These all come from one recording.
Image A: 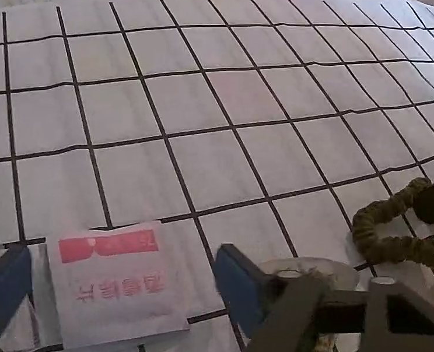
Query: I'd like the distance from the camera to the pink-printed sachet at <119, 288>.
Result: Roughly 0.162 m.
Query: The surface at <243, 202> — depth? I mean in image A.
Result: Roughly 0.208 m.
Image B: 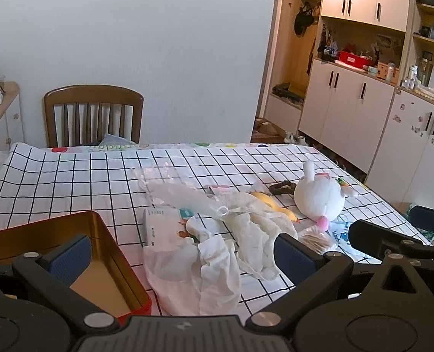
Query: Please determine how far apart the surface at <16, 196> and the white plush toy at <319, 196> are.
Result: Roughly 0.588 m.
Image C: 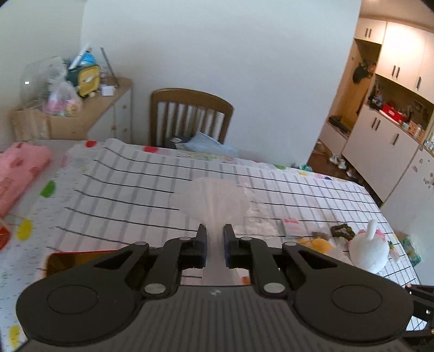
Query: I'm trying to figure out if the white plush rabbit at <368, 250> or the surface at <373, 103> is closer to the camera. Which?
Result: The white plush rabbit at <368, 250>.
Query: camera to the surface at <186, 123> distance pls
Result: Roughly 1.134 m.
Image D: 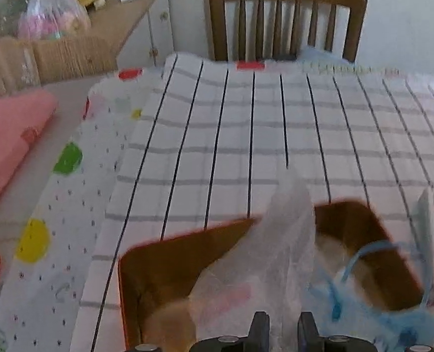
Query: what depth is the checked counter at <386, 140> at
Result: Roughly 0.407 m.
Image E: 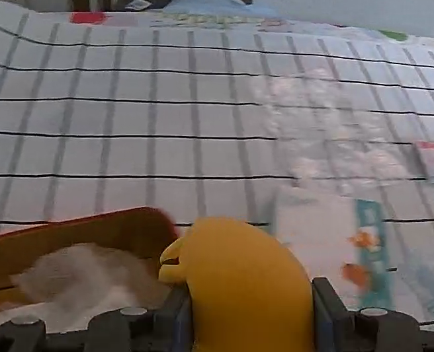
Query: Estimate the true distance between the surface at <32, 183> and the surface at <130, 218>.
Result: Roughly 0.129 m.
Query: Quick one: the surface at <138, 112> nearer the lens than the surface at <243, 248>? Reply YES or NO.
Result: NO.
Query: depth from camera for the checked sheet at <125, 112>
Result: Roughly 0.439 m.
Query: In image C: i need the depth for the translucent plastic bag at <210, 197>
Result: Roughly 0.154 m.
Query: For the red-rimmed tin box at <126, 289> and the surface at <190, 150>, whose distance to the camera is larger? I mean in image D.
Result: The surface at <190, 150>.
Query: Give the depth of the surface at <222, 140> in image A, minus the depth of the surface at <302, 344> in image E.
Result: 0.103 m.
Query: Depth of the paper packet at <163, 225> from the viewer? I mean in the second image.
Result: Roughly 0.444 m.
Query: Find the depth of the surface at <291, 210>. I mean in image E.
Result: Roughly 0.352 m.
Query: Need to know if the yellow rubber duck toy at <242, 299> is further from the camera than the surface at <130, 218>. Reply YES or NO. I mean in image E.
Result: NO.
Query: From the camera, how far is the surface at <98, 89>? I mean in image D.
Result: Roughly 0.514 m.
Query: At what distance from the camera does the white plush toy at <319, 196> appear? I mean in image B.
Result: Roughly 0.529 m.
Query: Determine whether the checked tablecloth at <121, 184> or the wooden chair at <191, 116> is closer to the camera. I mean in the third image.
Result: The checked tablecloth.
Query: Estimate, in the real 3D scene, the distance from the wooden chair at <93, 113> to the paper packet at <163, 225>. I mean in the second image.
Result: Roughly 0.969 m.
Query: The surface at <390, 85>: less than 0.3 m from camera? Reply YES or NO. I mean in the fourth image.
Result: NO.
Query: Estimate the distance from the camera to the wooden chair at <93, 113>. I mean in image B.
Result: Roughly 1.201 m.
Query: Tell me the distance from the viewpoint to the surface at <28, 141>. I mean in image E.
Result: Roughly 0.403 m.
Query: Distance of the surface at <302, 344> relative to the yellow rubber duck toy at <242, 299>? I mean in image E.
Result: Roughly 0.021 m.
